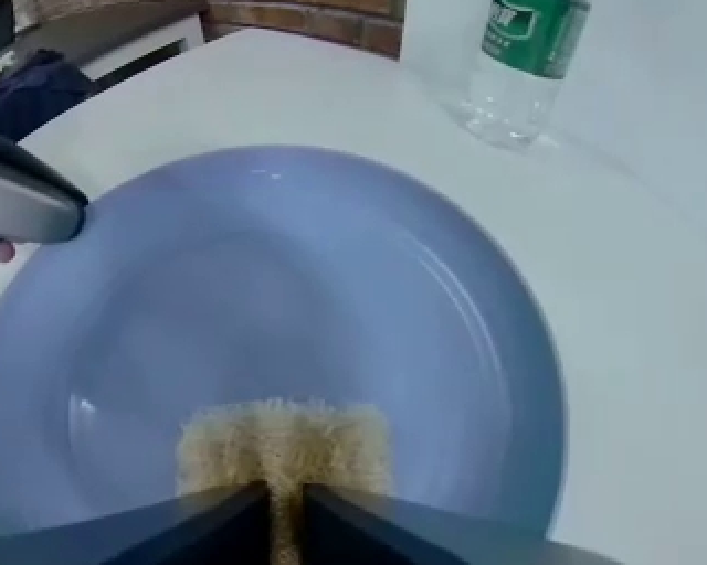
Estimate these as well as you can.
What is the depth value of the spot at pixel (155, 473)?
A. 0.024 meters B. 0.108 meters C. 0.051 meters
B

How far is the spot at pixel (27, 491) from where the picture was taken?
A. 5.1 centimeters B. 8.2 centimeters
B

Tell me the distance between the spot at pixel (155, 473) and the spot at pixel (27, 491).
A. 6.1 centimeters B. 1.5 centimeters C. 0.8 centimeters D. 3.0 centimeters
A

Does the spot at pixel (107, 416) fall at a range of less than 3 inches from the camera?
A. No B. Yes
A

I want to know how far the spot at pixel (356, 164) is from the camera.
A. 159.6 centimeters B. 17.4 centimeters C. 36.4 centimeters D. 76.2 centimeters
B

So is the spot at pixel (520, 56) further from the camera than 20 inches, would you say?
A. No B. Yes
A

